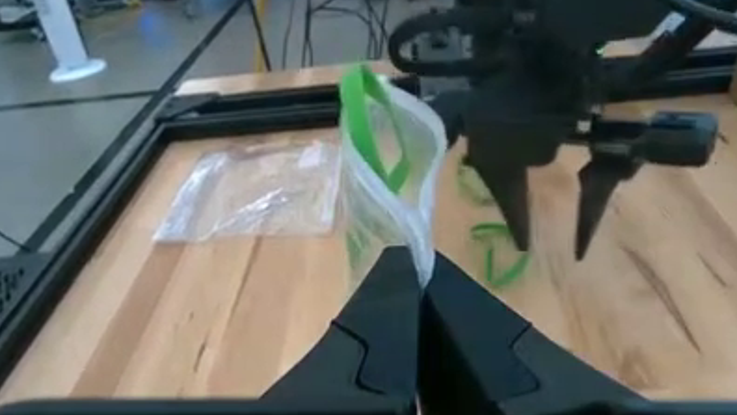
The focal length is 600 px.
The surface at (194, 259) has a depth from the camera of 0.48 metres.
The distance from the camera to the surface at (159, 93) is 2.79 metres.
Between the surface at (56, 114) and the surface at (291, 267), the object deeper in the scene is the surface at (56, 114).
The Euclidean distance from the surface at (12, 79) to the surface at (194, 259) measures 3.37 metres.
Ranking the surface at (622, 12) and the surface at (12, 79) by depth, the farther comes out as the surface at (12, 79).
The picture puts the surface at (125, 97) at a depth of 2.81 metres.
